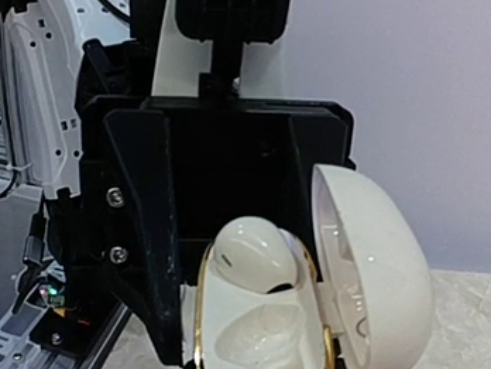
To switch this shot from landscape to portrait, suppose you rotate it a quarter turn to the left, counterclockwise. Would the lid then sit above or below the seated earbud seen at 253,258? above
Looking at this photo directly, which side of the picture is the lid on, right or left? right
